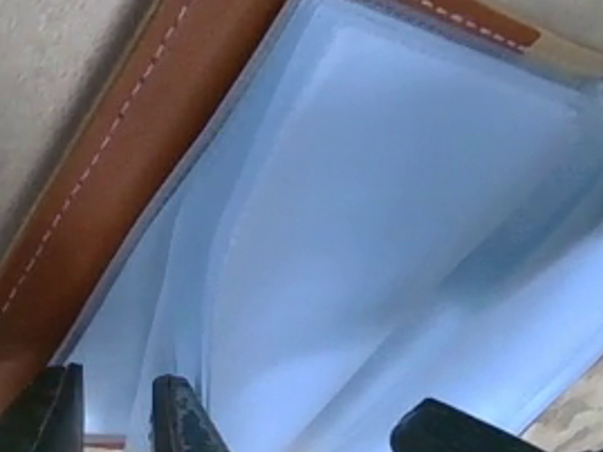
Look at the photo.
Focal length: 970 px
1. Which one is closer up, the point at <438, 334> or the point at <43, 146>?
The point at <43, 146>.
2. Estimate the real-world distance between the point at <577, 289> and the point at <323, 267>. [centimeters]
Roughly 7.1 centimetres.
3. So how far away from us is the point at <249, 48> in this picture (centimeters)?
Roughly 12.6 centimetres.
